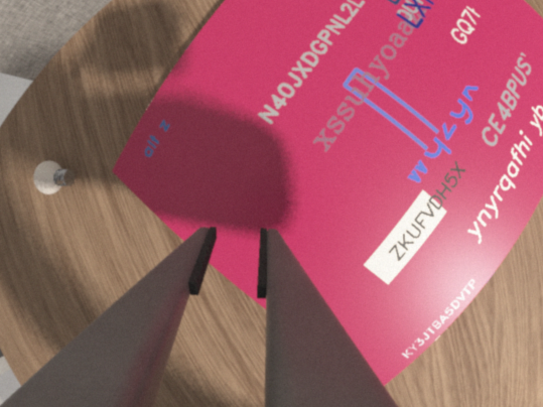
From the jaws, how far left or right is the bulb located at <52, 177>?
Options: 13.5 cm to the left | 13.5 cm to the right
13.5 cm to the left
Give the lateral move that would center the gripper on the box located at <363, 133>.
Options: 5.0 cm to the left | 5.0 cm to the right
5.0 cm to the right
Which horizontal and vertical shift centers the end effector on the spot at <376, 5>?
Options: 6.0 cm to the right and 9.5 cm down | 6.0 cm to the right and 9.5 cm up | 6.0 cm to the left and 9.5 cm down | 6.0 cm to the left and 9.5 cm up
6.0 cm to the right and 9.5 cm up
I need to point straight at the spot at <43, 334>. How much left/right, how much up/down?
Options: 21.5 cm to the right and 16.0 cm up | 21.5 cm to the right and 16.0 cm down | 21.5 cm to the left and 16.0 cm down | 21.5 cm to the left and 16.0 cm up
21.5 cm to the left and 16.0 cm down
